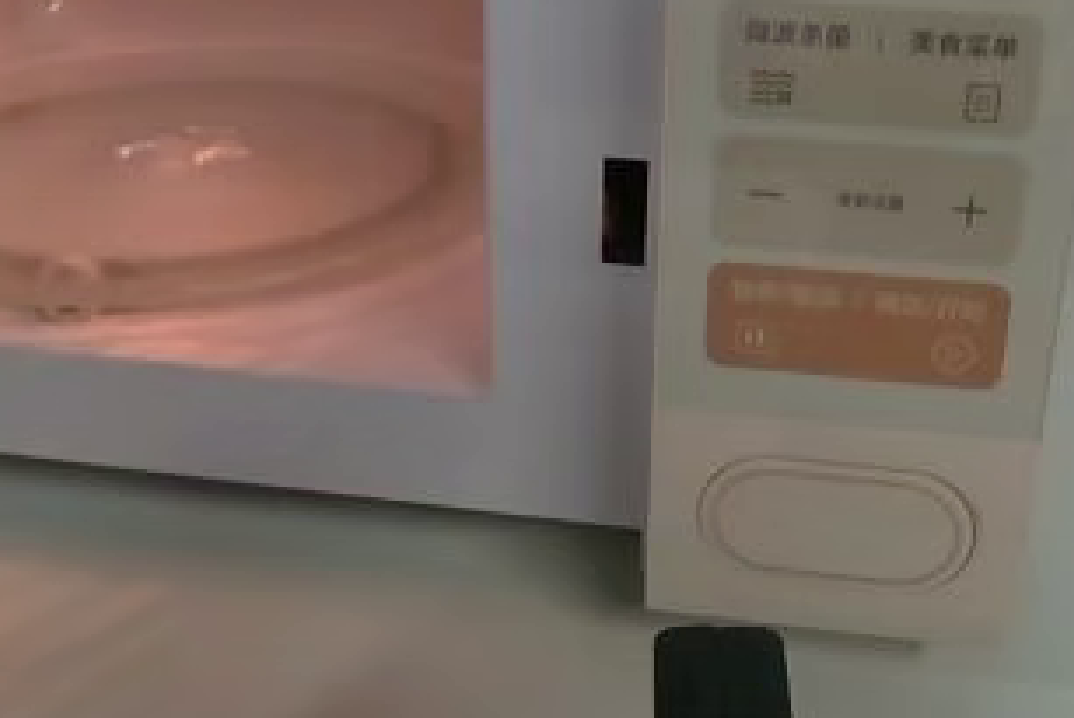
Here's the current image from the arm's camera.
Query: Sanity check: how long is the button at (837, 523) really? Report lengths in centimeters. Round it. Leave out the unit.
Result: 6
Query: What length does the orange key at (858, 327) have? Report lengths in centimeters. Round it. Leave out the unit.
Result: 6
